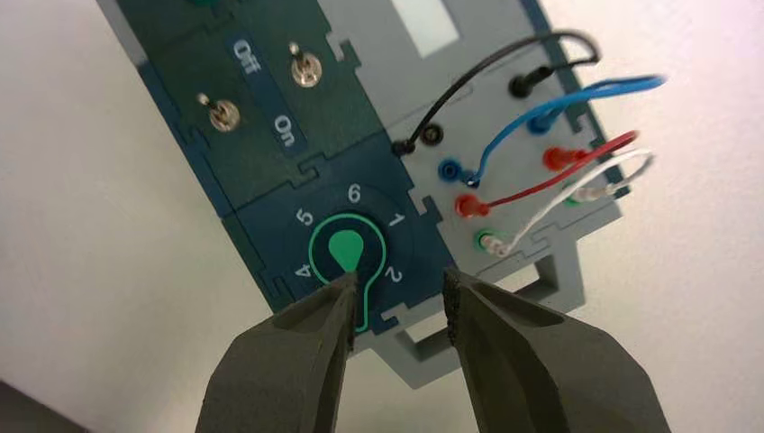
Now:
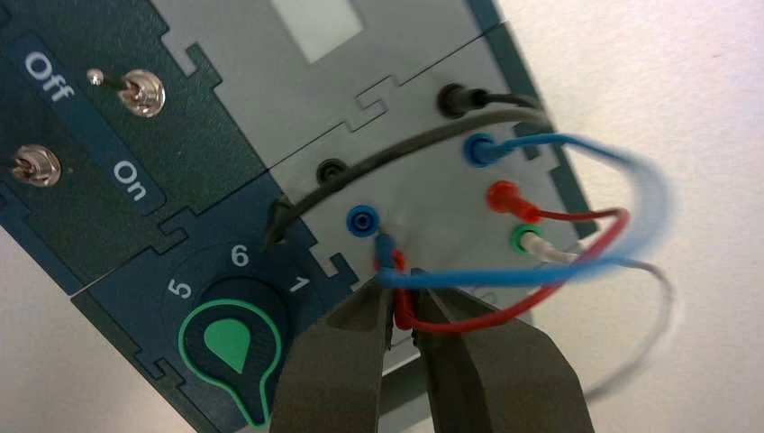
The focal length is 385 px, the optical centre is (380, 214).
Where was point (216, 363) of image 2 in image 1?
[333, 267]
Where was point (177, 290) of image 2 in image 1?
[302, 218]
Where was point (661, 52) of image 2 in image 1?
[670, 87]
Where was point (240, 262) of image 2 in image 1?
[353, 198]
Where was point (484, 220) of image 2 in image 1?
[541, 177]
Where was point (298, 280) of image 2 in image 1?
[396, 216]
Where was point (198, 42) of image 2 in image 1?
[349, 39]
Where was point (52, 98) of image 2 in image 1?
[246, 71]
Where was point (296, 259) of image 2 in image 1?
[397, 199]
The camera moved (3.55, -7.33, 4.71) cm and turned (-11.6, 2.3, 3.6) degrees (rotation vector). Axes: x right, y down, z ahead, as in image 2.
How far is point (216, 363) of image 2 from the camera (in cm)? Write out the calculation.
Match in image 1: (333, 267)
Lens distortion: small
Without the rotation = (333, 267) rotated by (11.6, -2.3, -3.6) degrees = (319, 192)
Parallax in y = 192 − 363 = -171 px
Pixels from centre = 192 − 214 = -22 px
Depth = (focal length × move down − pixels from centre × move ahead) / parallax = (385 × (-7.33) − (-22) × 4.71) / (-171) = (-2822.05 − (-103.62)) / (-171) = -2718.43 / (-171) = 15.9 cm
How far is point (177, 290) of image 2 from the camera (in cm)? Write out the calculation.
Match in image 1: (302, 218)
Lens distortion: small
Without the rotation = (302, 218) rotated by (11.6, -2.3, -3.6) degrees = (282, 144)
Parallax in y = 144 − 290 = -146 px
Pixels from centre = 144 − 214 = -70 px
Depth = (focal length × move down − pixels from centre × move ahead) / parallax = (385 × (-7.33) − (-70) × 4.71) / (-146) = (-2822.05 − (-329.7)) / (-146) = -2492.35 / (-146) = 17.1 cm
